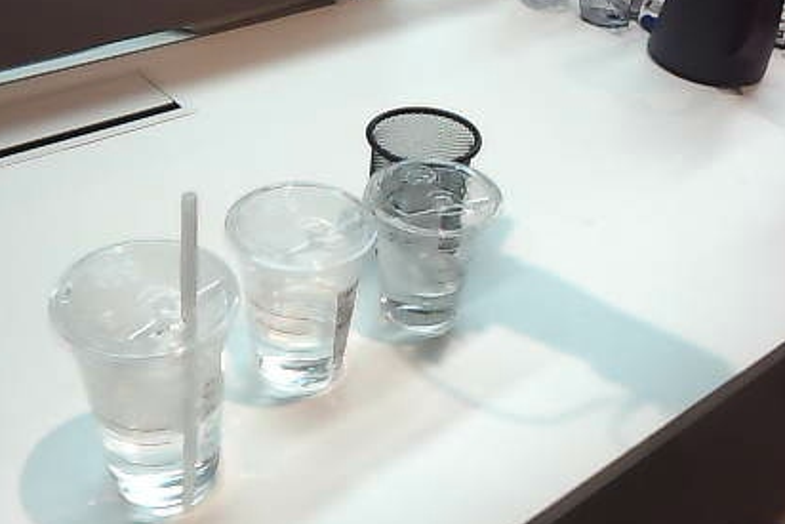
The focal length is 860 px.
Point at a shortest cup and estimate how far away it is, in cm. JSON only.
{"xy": [433, 206], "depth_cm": 60.1}
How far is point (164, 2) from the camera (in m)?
0.96
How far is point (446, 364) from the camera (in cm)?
62.6
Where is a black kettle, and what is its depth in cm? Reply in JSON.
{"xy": [721, 16], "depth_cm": 95.1}
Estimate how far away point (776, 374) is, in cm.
170.6
